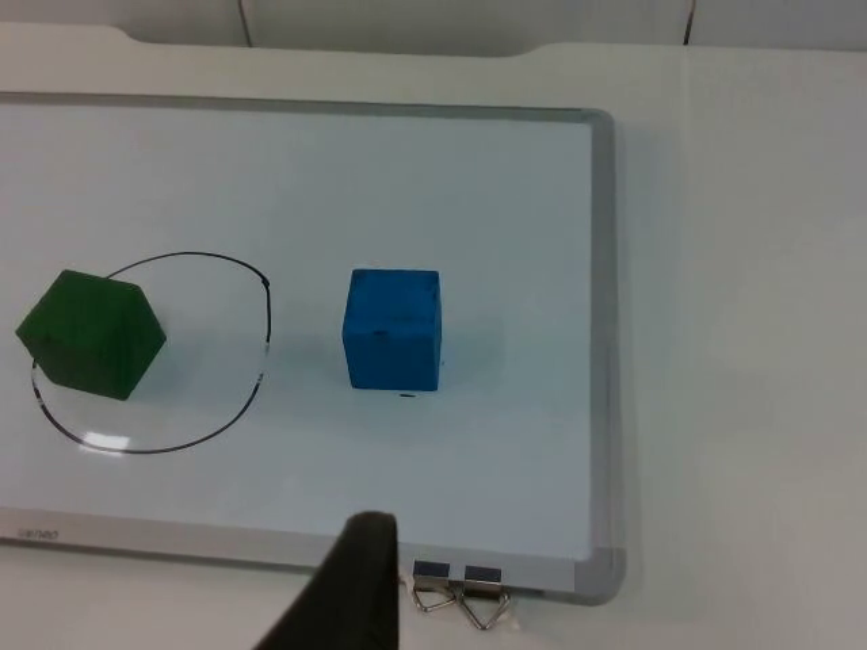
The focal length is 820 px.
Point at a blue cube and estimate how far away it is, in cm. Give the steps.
Pixel: (393, 321)
Edge pixels: (392, 270), (392, 389)
Span in the image = 389 − 270 = 119 px
True span ≈ 6.6 cm
Depth = focal length × true span / span in the image = 820 × 6.6 / 119 = 45.5 cm
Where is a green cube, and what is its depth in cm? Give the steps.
Pixel: (91, 332)
Edge pixels: (58, 384), (127, 283)
Span in the image = √((127 − 58)² + (384 − 283)²) = 122 px
True span ≈ 7.0 cm
Depth = focal length × true span / span in the image = 820 × 7.0 / 122 = 47.0 cm
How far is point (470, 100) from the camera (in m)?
0.651
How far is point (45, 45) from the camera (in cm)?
74.9
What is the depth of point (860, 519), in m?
0.402
